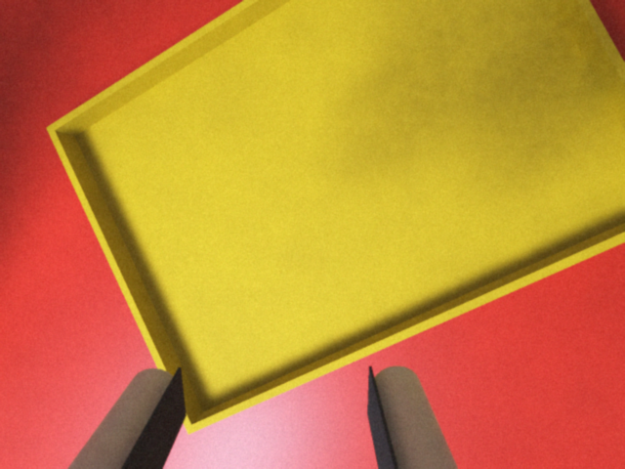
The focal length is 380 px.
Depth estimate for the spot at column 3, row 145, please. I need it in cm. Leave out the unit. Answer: 24.0
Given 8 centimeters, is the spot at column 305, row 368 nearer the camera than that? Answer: no
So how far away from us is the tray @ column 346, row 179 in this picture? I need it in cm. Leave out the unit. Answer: 20.1
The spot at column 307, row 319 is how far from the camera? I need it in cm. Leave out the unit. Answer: 20.6
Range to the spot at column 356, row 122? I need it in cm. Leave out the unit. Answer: 19.9
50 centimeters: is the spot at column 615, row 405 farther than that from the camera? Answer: no
